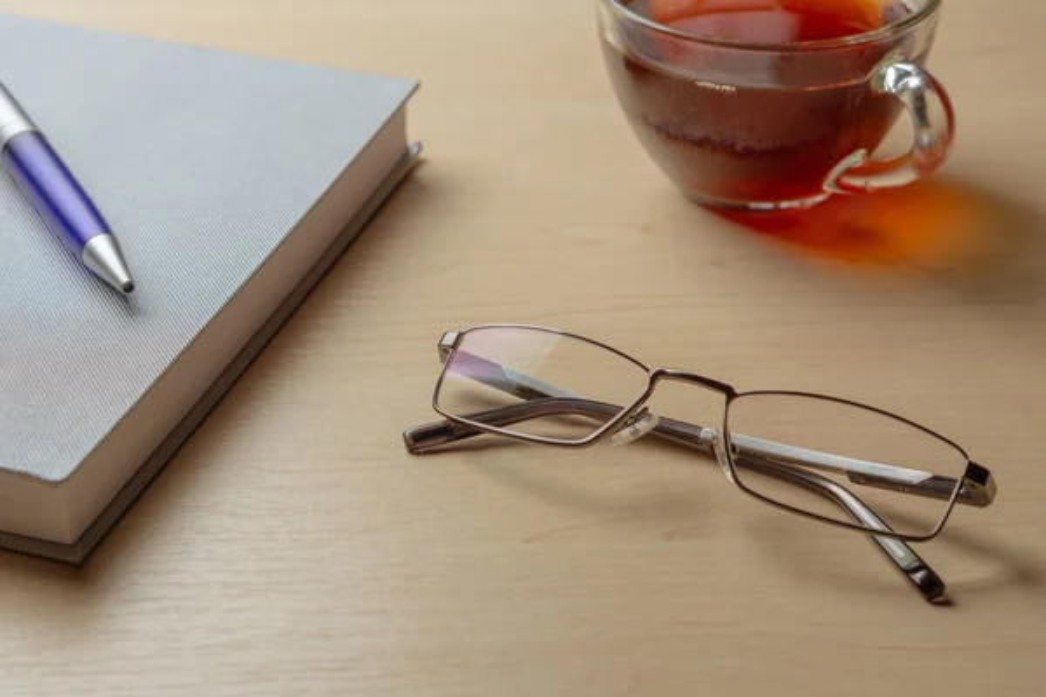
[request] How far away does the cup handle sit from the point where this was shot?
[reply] 525 mm
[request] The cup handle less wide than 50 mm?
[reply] yep
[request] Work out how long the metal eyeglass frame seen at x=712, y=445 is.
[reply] 135 mm
